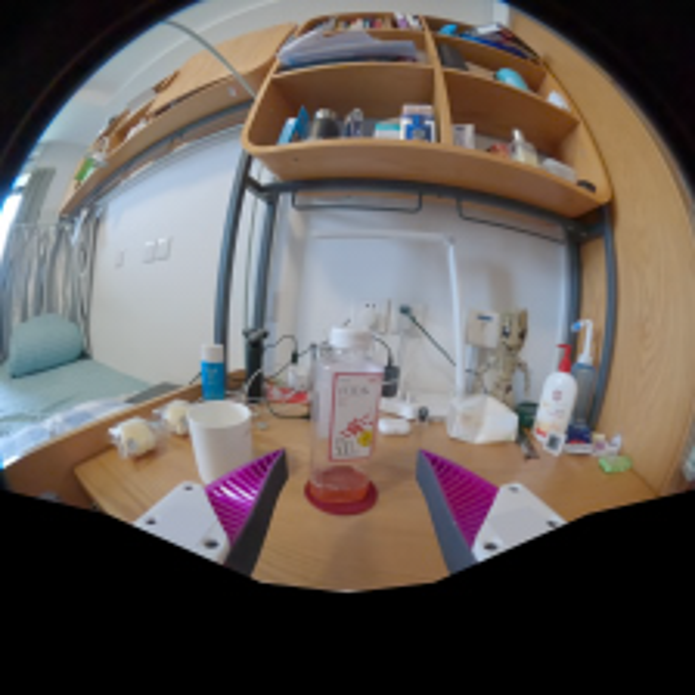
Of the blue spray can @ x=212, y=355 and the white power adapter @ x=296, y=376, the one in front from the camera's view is the blue spray can.
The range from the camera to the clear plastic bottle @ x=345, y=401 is 249 mm.
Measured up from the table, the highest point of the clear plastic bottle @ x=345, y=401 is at 186 mm.
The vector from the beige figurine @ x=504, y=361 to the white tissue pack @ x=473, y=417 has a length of 151 mm.
